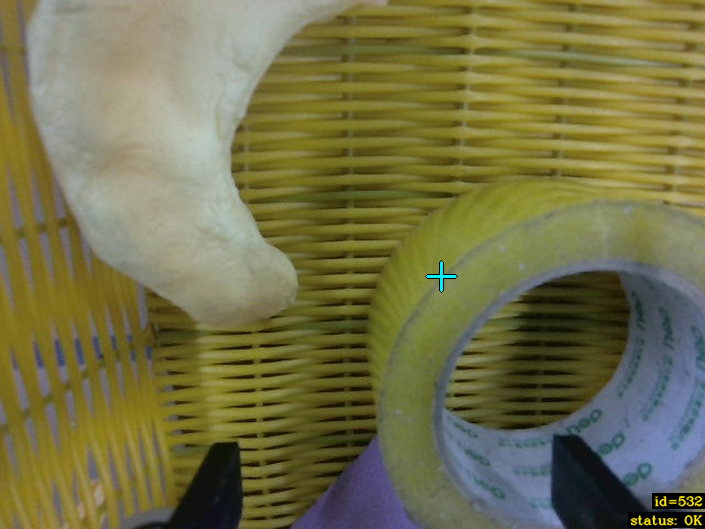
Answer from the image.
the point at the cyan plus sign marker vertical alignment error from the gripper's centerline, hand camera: 5.9 centimetres up.
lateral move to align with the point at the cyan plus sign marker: 0.9 centimetres to the right.
